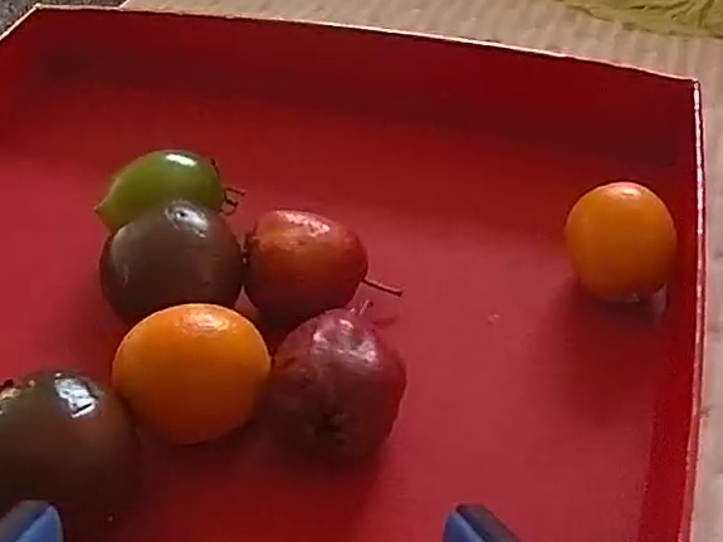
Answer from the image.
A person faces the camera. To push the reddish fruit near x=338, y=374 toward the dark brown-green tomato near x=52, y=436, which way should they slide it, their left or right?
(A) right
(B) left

A

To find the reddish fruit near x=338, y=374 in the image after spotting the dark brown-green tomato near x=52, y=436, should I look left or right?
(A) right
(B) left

A

